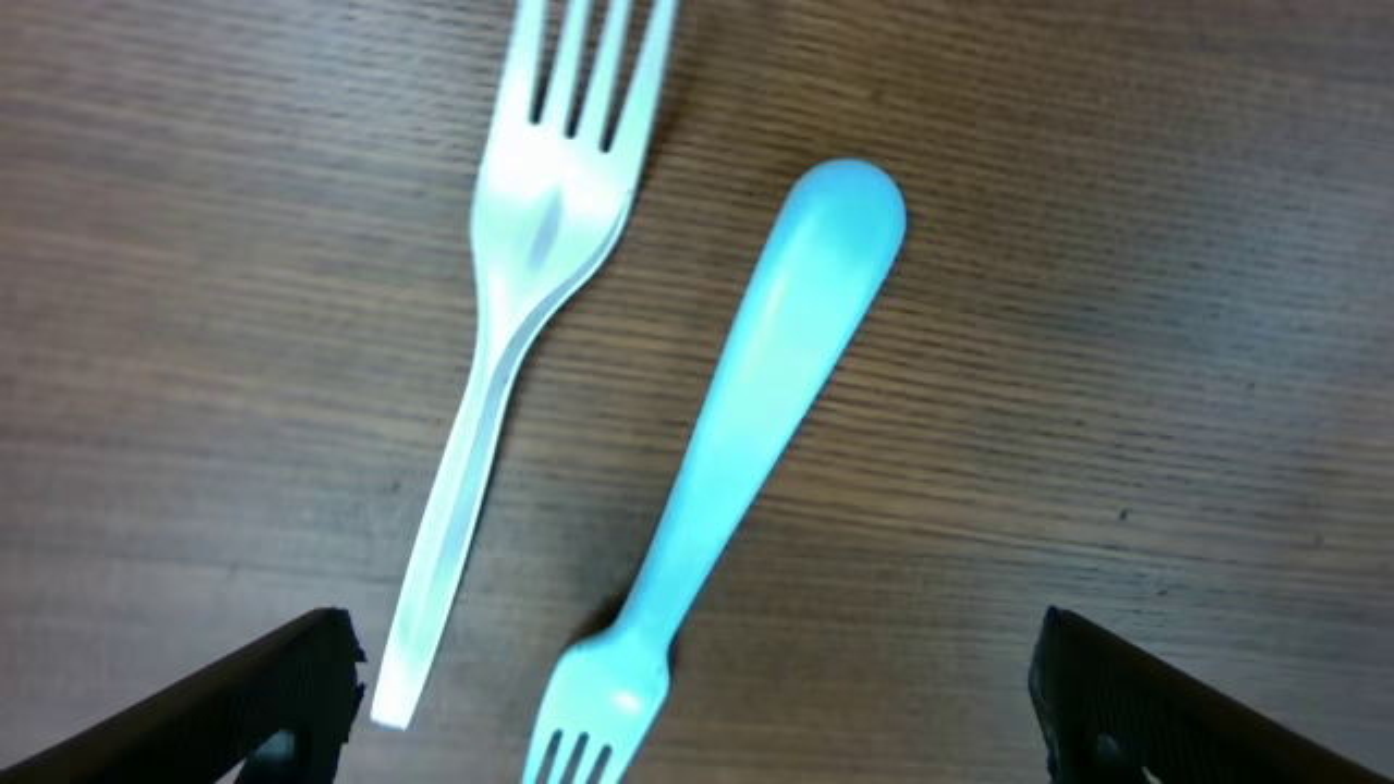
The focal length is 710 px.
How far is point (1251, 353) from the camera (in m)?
0.14
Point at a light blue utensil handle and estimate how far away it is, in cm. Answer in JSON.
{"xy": [839, 227], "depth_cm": 12.7}
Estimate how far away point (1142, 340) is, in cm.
14.3
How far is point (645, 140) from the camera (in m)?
0.13
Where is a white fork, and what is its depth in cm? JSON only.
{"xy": [558, 181], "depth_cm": 13.0}
